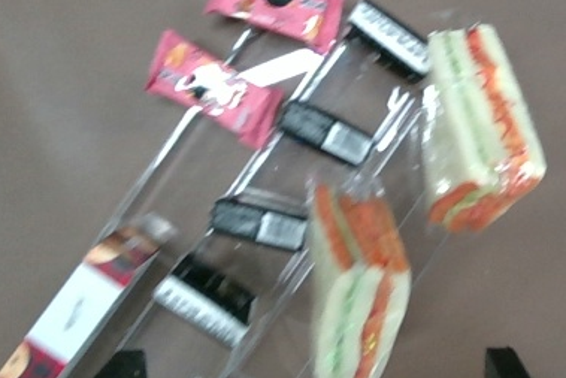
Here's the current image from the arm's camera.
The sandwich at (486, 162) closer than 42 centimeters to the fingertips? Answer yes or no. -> Yes.
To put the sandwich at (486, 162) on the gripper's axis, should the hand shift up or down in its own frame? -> Up.
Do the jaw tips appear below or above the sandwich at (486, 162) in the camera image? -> Below.
